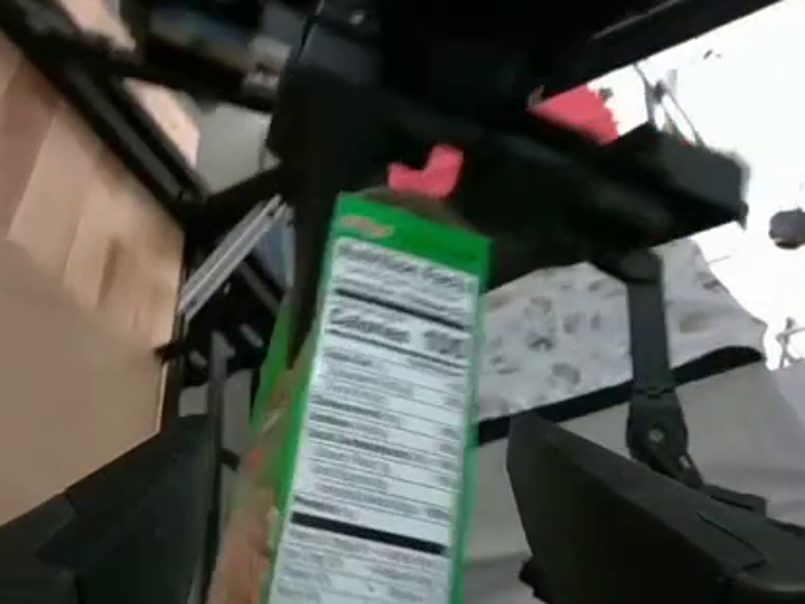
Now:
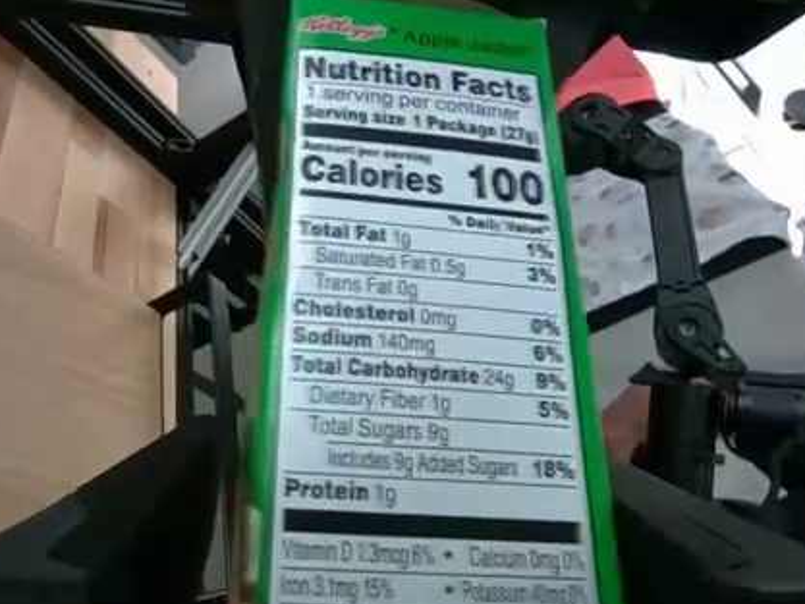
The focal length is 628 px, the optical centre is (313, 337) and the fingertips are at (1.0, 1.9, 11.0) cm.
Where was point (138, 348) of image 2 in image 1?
[137, 390]
